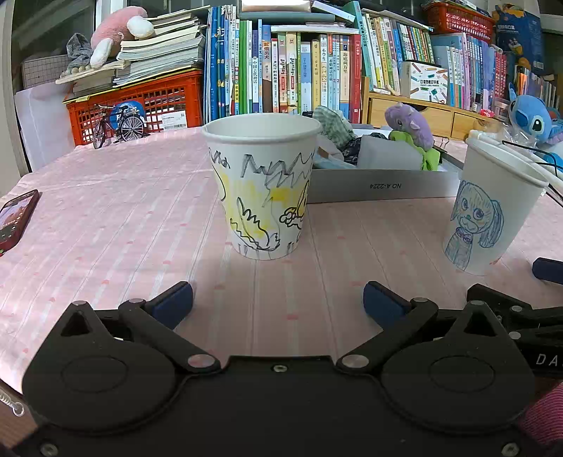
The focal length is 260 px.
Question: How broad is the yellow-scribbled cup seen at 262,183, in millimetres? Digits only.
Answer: 61

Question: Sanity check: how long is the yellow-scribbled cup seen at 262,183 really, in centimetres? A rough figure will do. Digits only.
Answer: 11

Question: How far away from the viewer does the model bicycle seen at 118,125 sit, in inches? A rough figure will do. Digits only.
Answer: 20

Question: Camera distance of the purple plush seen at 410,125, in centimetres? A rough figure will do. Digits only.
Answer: 28

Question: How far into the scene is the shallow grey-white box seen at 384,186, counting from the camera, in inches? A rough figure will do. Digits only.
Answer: 10

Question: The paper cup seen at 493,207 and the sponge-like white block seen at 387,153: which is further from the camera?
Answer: sponge-like white block

